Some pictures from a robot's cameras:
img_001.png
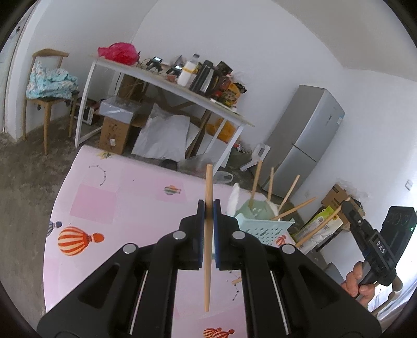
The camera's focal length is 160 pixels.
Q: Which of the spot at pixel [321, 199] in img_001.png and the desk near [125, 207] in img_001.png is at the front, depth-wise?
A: the desk near [125, 207] in img_001.png
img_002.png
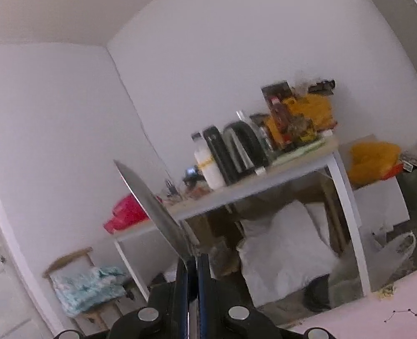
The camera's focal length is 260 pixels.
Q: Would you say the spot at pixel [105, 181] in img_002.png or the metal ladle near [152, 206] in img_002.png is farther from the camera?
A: the spot at pixel [105, 181] in img_002.png
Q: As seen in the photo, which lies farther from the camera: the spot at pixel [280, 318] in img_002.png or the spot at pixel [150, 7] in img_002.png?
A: the spot at pixel [150, 7] in img_002.png
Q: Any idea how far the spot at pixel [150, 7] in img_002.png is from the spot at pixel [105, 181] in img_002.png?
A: 1.937 m
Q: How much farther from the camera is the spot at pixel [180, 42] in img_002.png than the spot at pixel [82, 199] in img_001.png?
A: 2.020 m
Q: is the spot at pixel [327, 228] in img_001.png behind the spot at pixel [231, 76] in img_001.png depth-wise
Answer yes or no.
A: no
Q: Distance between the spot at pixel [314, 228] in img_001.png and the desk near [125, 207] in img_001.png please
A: 1.606 m
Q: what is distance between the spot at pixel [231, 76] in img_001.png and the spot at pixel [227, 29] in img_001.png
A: 0.784 m
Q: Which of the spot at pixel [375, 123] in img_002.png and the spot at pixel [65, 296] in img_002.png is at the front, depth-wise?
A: the spot at pixel [65, 296] in img_002.png
